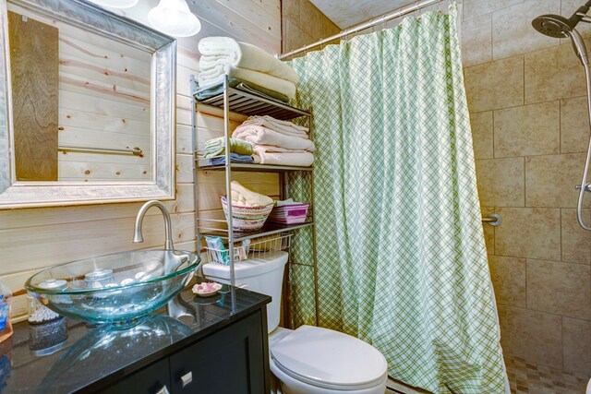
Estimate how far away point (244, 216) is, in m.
1.304
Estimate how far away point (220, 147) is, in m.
1.249
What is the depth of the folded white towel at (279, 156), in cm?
142.7
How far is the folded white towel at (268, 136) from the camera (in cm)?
140.1
